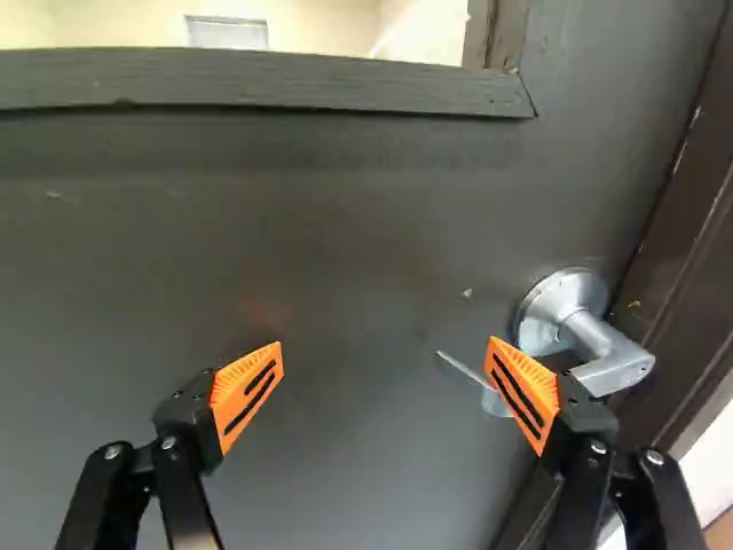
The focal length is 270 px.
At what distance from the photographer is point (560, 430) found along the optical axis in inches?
4.35

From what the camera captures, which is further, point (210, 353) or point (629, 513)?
point (210, 353)

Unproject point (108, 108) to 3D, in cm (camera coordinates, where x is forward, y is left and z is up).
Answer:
(10.9, 11.0, 7.3)

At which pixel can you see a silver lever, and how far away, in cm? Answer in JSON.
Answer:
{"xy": [624, 368], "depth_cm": 17.2}

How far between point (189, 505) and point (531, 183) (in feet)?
0.743

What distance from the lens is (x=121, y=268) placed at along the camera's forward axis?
13.8cm

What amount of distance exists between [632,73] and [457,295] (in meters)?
0.170

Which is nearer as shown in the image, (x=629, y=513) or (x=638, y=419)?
(x=629, y=513)

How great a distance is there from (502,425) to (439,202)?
0.261 metres

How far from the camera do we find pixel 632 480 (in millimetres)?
98

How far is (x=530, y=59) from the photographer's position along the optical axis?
13.6 cm

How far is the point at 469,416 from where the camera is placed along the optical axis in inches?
10.76

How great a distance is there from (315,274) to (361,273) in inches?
1.11

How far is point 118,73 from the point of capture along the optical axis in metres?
0.101

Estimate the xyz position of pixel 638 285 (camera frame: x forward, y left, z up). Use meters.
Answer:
(0.227, -0.221, 0.000)

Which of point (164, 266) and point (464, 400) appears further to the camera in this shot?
point (464, 400)

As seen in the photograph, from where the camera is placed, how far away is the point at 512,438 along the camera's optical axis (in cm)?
31.4

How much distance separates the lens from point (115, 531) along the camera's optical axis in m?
0.083
